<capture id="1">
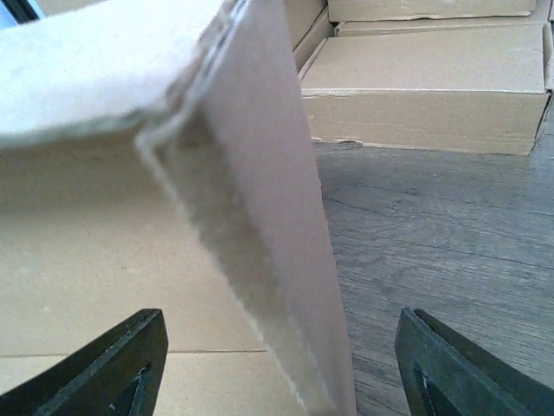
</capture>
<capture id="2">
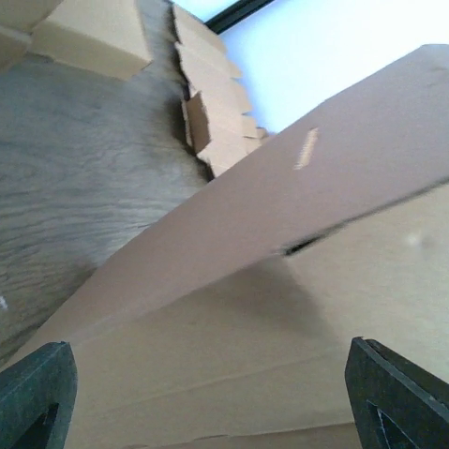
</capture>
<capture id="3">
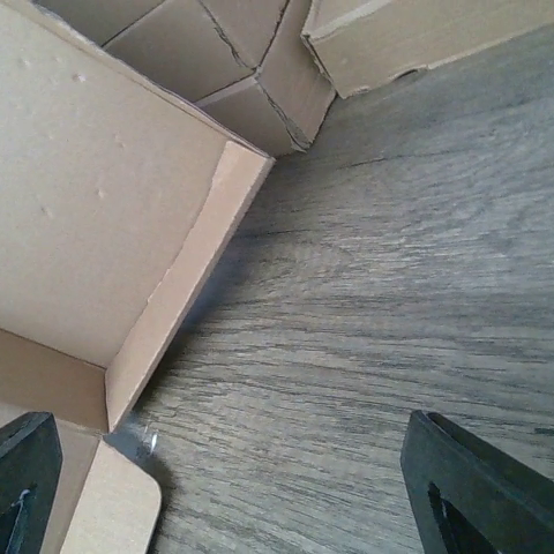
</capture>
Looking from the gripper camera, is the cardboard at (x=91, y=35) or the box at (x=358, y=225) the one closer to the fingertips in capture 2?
The box.
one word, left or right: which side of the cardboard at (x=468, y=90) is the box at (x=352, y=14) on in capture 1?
Left.
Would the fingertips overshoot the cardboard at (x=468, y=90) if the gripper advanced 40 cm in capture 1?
Yes.
